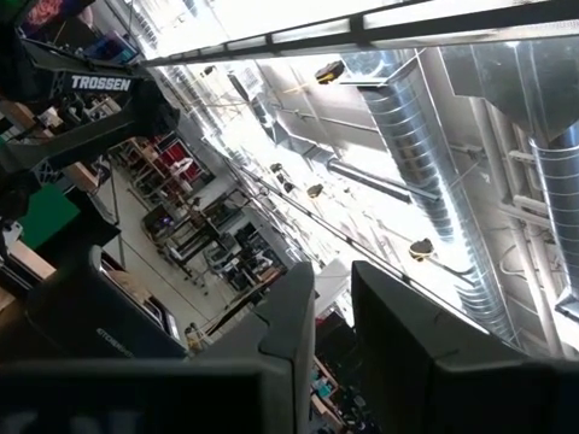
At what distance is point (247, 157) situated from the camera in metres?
5.103

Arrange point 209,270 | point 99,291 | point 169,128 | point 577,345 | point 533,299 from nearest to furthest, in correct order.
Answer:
point 99,291 → point 169,128 → point 577,345 → point 533,299 → point 209,270

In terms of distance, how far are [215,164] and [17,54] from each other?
4626 millimetres

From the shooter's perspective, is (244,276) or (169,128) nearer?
(169,128)

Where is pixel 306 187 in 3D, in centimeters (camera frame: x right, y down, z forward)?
(22.8, -39.4, 519.7)

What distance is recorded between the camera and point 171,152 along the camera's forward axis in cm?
482.3

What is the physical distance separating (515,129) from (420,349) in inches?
104.65

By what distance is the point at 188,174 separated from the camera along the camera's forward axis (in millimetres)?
4891

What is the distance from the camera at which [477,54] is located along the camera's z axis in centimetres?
168.9

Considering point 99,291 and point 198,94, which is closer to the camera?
point 99,291

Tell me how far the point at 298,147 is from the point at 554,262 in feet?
10.436

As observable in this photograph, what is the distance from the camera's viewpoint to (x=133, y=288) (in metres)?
0.610

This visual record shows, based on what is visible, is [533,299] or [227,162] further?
[227,162]

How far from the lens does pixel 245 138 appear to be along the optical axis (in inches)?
199.87

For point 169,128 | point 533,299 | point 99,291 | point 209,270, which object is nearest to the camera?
point 99,291

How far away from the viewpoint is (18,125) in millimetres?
1571

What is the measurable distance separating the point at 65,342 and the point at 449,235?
319.0 cm

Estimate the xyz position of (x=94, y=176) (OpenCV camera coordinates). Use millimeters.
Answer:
(-878, -183, 1752)

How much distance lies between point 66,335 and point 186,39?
4645mm

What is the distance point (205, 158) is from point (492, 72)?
12.489 feet

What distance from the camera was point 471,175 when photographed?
2941mm

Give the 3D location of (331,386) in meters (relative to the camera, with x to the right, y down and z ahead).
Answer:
(0.328, 1.341, 3.114)

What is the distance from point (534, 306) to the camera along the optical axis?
10.498ft
